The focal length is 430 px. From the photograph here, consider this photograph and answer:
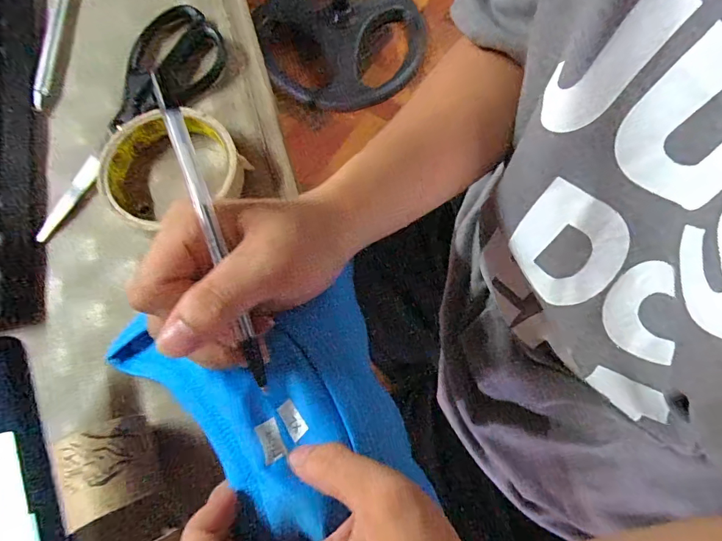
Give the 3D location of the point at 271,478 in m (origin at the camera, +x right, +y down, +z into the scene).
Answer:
(-0.041, 0.096, 0.198)

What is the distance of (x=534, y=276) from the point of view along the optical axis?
0.298 meters

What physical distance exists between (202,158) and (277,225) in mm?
143

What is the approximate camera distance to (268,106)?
0.312 meters

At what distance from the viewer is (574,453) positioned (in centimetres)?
34.7

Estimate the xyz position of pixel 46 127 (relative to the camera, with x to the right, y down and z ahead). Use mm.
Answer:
(-217, -99, 295)

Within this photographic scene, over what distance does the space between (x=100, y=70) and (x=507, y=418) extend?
1.406ft

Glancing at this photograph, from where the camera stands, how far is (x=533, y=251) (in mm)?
288

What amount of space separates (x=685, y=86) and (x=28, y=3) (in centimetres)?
43.3

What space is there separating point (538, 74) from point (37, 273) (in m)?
0.334

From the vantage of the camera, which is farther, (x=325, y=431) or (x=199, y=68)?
(x=199, y=68)

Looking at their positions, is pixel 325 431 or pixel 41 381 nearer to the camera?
pixel 325 431

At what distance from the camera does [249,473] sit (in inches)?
7.79

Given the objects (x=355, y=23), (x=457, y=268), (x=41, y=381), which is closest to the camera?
(x=41, y=381)

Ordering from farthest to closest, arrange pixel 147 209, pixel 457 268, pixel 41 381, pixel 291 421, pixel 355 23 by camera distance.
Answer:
pixel 355 23 → pixel 457 268 → pixel 147 209 → pixel 41 381 → pixel 291 421

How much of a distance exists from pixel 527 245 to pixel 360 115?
41.76 inches

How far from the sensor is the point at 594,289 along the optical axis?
0.942 ft

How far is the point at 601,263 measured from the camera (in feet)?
0.915

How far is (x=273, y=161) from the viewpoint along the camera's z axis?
0.976 feet

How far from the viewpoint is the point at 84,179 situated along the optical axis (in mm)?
282

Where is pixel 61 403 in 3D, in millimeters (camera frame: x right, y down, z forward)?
(-170, 75, 243)

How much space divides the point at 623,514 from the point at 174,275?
0.388 meters
